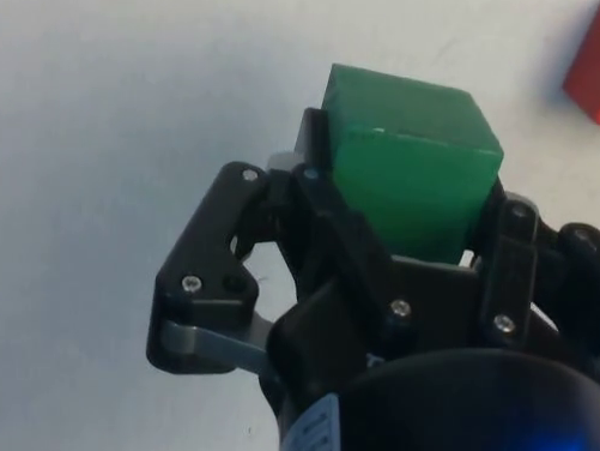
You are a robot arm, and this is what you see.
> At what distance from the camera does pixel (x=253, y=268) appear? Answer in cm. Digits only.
44.2
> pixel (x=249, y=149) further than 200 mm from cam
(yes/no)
Yes
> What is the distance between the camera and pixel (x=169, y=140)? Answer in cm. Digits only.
40.0
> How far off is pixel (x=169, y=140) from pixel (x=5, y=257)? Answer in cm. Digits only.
12.8
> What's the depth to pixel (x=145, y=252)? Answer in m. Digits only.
0.436
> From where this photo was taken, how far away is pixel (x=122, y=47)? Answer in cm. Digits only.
37.4
